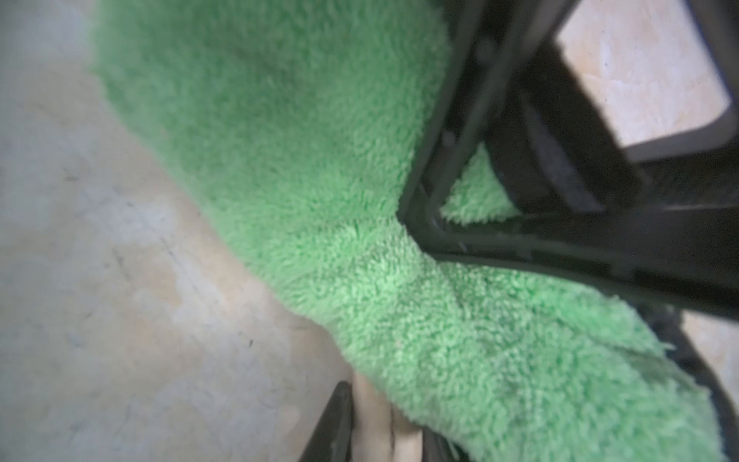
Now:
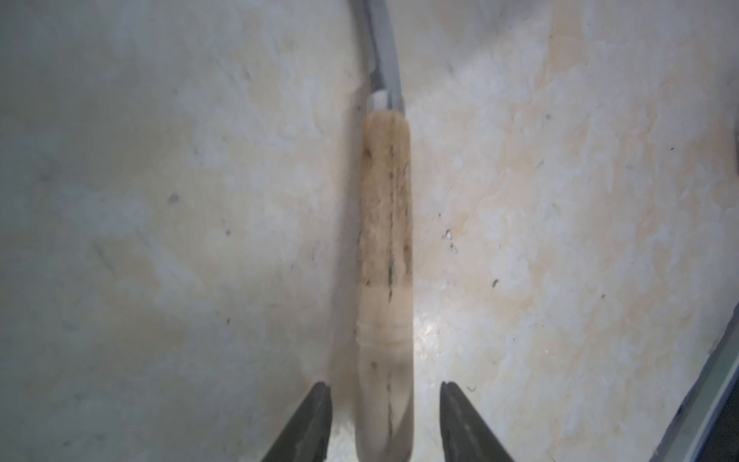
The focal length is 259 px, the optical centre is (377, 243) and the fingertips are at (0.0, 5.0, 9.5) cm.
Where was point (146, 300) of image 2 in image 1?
[164, 316]
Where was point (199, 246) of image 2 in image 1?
[226, 259]
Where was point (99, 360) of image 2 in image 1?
[103, 384]
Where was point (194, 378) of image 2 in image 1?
[208, 408]
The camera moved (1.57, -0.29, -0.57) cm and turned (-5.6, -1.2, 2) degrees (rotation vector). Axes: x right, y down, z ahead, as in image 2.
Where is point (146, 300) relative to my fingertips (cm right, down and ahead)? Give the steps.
Match in image 1: (164, 316)
Lens distortion: small
Corrected for the turn = (164, 316) rotated by (5.6, 1.2, -2) degrees = (180, 295)
Parallax in x = 180 - 146 = 34 px
Pixels from centre = 180 - 377 = -197 px
Depth = (focal length * move right - pixels from centre * move ahead) / parallax = (259 * 1.57 - (-197) * (-0.57)) / 34 = (406.63 - 112.29) / 34 = 294.34 / 34 = 8.7 cm
Right of the camera = (x - centre x) * depth / focal length = (146 - 377) * 8.7 / 259 = -7.8 cm
Down from the camera = (y - centre y) * depth / focal length = (300 - 243) * 8.7 / 259 = 1.9 cm
From the fingertips = (right, down, depth) - fingertips = (-7.8, 1.9, 8.7) - (0.0, 5.0, 9.5) = (-7.8, -3.1, -0.8) cm
Between the fingers? no
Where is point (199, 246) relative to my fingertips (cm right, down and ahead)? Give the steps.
Match in image 1: (226, 259)
Lens distortion: small
Corrected for the turn = (226, 259) rotated by (5.6, 1.2, -2) degrees = (234, 239)
Parallax in x = 234 - 199 = 35 px
Pixels from centre = 234 - 377 = -143 px
Depth = (focal length * move right - pixels from centre * move ahead) / parallax = (259 * 1.57 - (-143) * (-0.57)) / 35 = (406.63 - 81.51) / 35 = 325.12 / 35 = 9.3 cm
Right of the camera = (x - centre x) * depth / focal length = (199 - 377) * 9.3 / 259 = -6.4 cm
Down from the camera = (y - centre y) * depth / focal length = (246 - 243) * 9.3 / 259 = 0.1 cm
From the fingertips = (right, down, depth) - fingertips = (-6.4, 0.1, 9.3) - (0.0, 5.0, 9.5) = (-6.4, -4.9, -0.2) cm
Between the fingers? no
